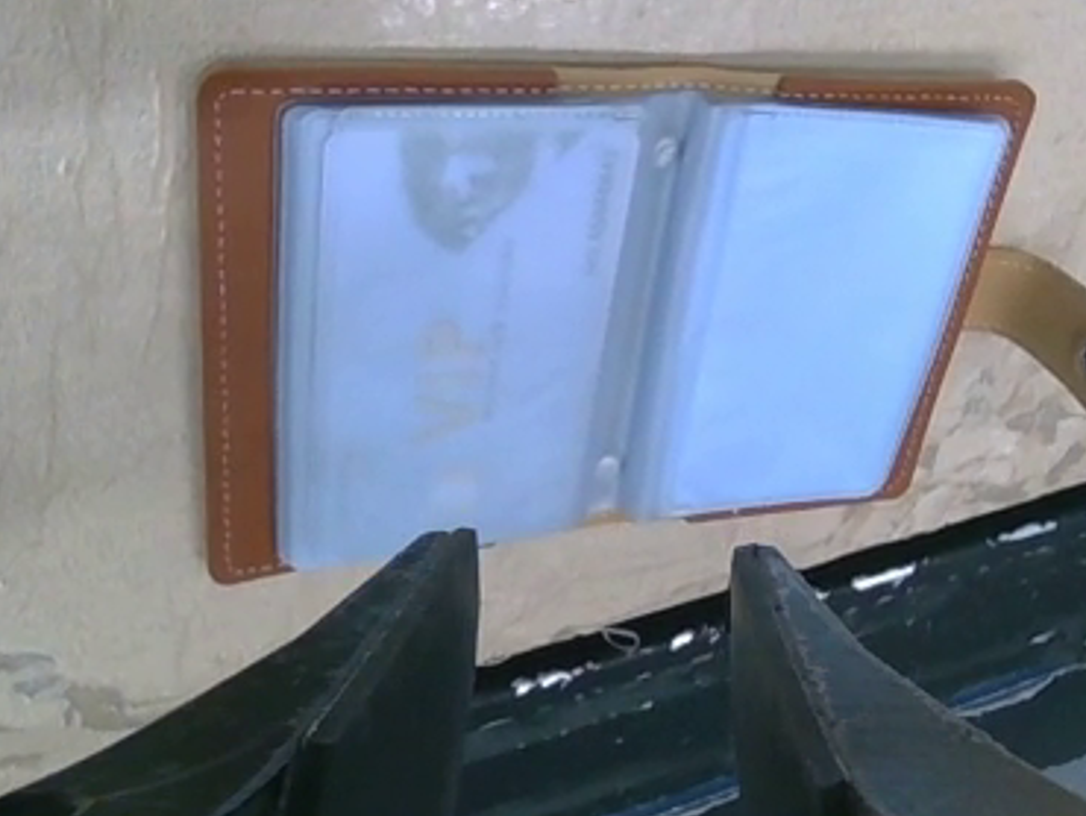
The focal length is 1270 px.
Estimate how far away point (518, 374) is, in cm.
23.6
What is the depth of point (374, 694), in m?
0.10
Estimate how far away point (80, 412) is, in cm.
21.5
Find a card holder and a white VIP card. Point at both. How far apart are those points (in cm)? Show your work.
Card holder: at (582, 286), depth: about 23.1 cm
White VIP card: at (453, 277), depth: about 21.8 cm
Offset across the image: about 2.2 cm
Depth offset = 23.1 - 21.8 = 1.3 cm
Total distance = sqrt(offset across the image^2 + depth offset^2) = sqrt(2.2^2 + 1.3^2) = 2.6 cm
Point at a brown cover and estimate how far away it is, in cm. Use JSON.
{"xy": [248, 92], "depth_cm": 19.1}
